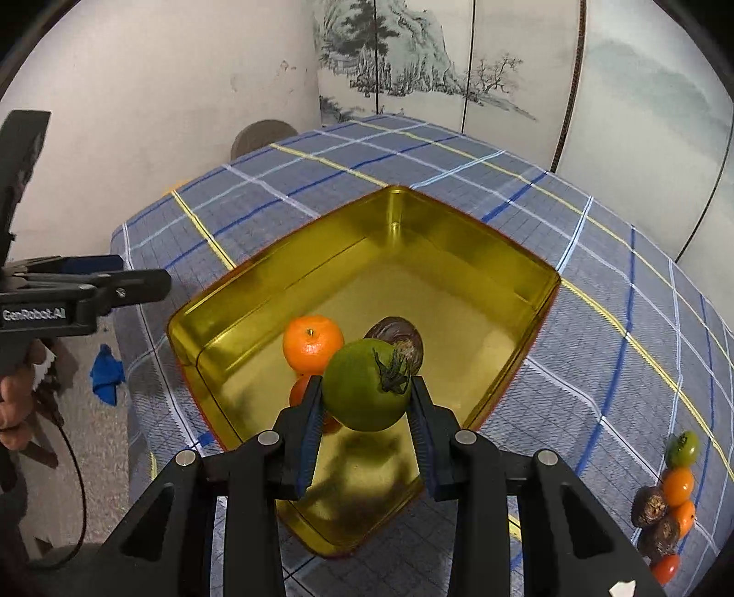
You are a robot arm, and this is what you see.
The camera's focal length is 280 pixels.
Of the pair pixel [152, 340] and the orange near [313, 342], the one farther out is pixel [152, 340].
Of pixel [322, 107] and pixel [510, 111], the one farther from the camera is pixel [322, 107].
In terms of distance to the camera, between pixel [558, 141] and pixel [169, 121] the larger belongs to pixel [169, 121].
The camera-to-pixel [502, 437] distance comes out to 0.154 m.
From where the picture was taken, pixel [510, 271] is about 0.216 m away.
